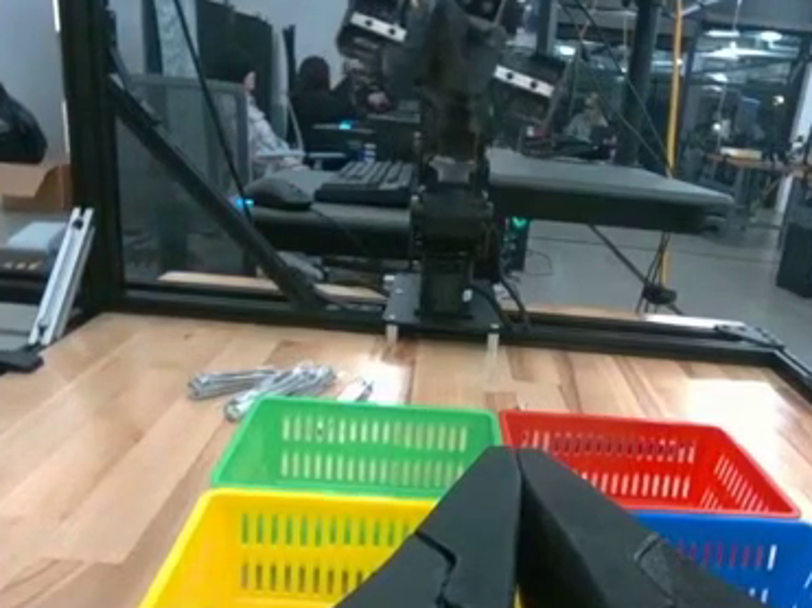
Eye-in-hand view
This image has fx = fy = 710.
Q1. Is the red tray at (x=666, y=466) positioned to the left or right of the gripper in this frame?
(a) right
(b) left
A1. a

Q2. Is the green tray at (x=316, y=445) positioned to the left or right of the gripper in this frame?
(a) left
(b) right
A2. a

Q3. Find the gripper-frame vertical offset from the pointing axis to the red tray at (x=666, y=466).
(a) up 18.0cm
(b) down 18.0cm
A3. b

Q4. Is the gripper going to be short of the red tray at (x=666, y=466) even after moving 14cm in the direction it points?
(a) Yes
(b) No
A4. a

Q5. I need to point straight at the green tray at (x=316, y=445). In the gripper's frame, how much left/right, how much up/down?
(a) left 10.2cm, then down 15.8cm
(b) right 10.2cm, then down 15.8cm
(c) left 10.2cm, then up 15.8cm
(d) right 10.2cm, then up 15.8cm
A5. a

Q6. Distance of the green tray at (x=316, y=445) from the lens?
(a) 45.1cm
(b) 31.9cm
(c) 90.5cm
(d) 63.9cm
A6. a

